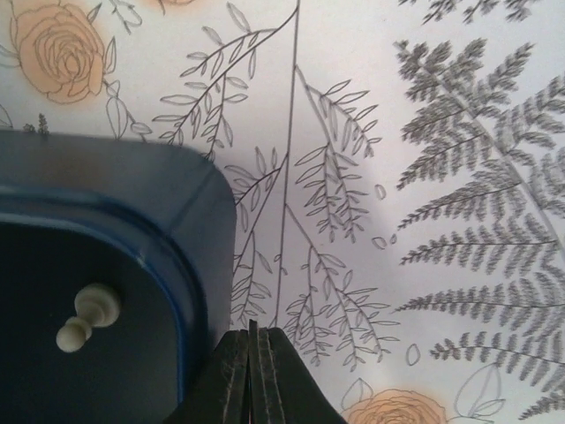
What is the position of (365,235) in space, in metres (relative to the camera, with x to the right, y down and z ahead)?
(0.026, 0.007, 0.122)

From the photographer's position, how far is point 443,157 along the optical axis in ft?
0.373

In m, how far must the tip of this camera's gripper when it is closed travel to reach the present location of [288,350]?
0.020

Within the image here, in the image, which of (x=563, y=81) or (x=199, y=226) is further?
(x=563, y=81)

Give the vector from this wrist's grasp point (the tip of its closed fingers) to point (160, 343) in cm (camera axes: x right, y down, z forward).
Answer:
(-3.7, 1.2, 3.8)

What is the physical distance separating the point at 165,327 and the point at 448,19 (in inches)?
4.96

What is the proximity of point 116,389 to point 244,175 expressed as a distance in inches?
3.93

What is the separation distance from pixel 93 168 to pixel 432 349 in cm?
12.4

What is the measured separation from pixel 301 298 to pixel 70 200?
0.083m

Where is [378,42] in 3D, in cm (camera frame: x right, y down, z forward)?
(2.5, -4.5, 10.3)

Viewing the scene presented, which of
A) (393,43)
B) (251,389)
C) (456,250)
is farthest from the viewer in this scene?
(456,250)

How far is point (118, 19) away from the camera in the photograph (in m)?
0.100

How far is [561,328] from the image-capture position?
13.3cm

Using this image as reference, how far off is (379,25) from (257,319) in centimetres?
9.8

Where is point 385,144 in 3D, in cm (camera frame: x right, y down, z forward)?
(2.9, -1.9, 11.2)

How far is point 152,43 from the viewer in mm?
102

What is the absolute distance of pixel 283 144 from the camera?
0.112 m

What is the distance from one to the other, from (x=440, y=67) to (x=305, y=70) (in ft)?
0.117

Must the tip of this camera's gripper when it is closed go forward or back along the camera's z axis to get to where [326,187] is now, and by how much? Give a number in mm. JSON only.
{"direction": "forward", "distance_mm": 22}

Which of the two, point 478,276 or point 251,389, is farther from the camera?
point 478,276

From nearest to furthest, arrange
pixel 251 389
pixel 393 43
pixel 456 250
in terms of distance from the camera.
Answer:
pixel 251 389, pixel 393 43, pixel 456 250

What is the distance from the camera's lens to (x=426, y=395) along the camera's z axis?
14.4 cm

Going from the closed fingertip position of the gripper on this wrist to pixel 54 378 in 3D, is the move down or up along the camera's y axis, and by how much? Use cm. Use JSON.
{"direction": "down", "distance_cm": 3.0}

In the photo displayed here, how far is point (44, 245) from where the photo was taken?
0.118 meters

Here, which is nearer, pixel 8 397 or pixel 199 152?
pixel 199 152

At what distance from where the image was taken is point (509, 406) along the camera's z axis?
14.5 cm

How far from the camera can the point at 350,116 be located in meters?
0.109
